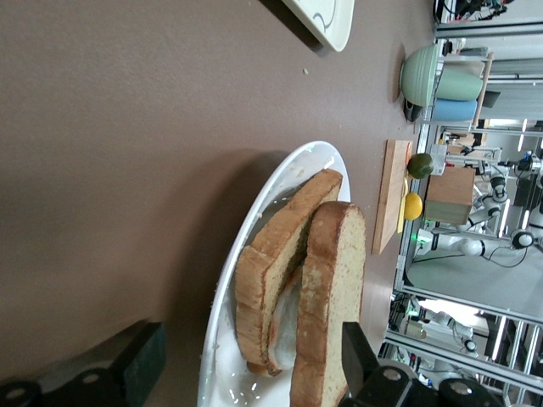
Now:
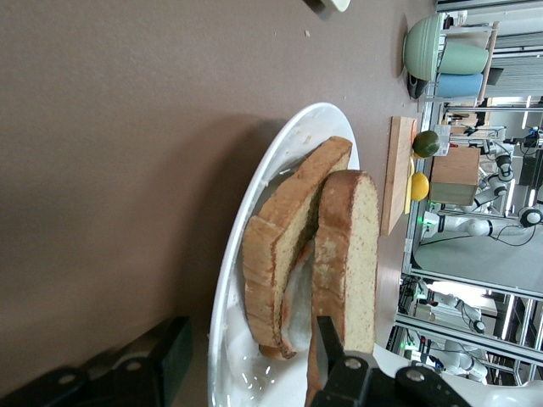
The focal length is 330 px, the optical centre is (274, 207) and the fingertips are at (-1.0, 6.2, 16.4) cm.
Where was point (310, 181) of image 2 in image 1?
[301, 213]
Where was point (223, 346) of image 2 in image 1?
[214, 361]
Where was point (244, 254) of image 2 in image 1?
[237, 280]
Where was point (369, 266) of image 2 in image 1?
[354, 291]
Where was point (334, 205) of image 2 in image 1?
[322, 236]
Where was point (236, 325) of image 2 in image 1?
[226, 342]
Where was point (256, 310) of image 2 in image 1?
[246, 330]
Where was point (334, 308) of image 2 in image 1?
[318, 332]
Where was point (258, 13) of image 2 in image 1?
[260, 58]
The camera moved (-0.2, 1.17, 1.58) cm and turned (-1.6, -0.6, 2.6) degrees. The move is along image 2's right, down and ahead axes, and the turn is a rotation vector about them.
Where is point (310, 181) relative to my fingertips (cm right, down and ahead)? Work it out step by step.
Match in image 1: (301, 213)
Lens distortion: small
Corrected for the turn = (301, 213) rotated by (1.6, 0.6, -2.6) degrees = (305, 202)
Disparity in y = 202 − 181 = 21 px
Pixels from centre = 202 − 207 = -5 px
Depth = (focal length × move down − pixels from centre × move ahead) / disparity = (330 × 1.17 − (-5) × 1.58) / 21 = (386.1 − (-7.9)) / 21 = 394 / 21 = 18.8 cm
Right of the camera = (x − centre x) × depth / focal length = (310 − 274) × 18.8 / 330 = 2.1 cm
Down from the camera = (y − centre y) × depth / focal length = (181 − 207) × 18.8 / 330 = -1.5 cm
Offset = (right, down, depth) − fingertips = (2.1, -1.5, 18.8) − (-1.0, 6.2, 16.4) = (3.1, -7.7, 2.4) cm
Between the fingers? no
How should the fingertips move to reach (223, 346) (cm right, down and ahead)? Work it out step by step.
Match in image 1: (214, 361)
Lens distortion: small
Corrected for the turn = (214, 361) rotated by (1.6, 0.6, -2.6) degrees = (225, 352)
Disparity in y = 352 − 346 = 6 px, too small to triangulate
Depth ≈ 15.3 cm
Right of the camera = (x − centre x) × depth / focal length = (223 − 274) × 15.3 / 330 = -2.4 cm
Down from the camera = (y − centre y) × depth / focal length = (346 − 207) × 15.3 / 330 = 6.4 cm
Offset = (right, down, depth) − fingertips = (-2.4, 6.4, 15.3) − (-1.0, 6.2, 16.4) = (-1.4, 0.2, -1.1) cm
Between the fingers? yes
